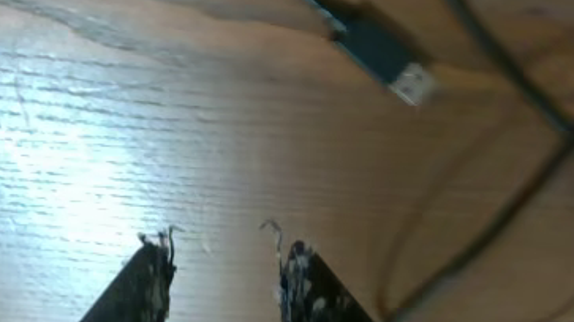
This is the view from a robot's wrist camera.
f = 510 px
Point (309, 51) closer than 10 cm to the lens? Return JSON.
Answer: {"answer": false}
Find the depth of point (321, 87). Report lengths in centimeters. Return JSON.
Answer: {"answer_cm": 19.3}
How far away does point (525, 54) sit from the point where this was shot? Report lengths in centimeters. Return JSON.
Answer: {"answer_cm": 20.2}
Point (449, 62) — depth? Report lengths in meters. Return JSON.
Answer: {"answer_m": 0.197}
